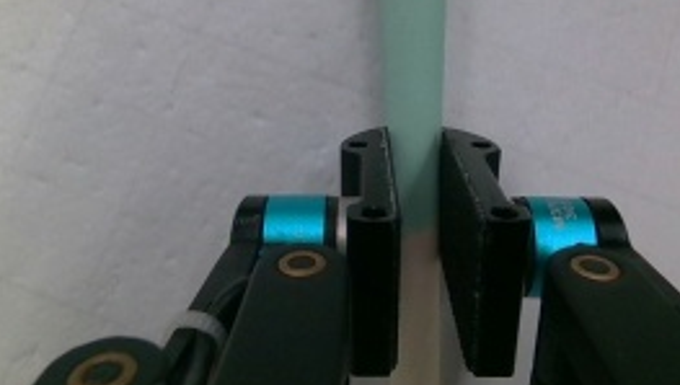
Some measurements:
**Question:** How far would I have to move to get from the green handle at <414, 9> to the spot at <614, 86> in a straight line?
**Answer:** 4.9 cm

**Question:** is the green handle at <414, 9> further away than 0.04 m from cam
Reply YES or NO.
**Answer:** YES

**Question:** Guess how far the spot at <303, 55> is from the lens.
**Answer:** 11.6 cm

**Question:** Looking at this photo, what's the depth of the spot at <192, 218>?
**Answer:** 11.3 cm

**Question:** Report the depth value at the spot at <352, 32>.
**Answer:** 11.7 cm

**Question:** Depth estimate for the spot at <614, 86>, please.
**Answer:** 11.6 cm

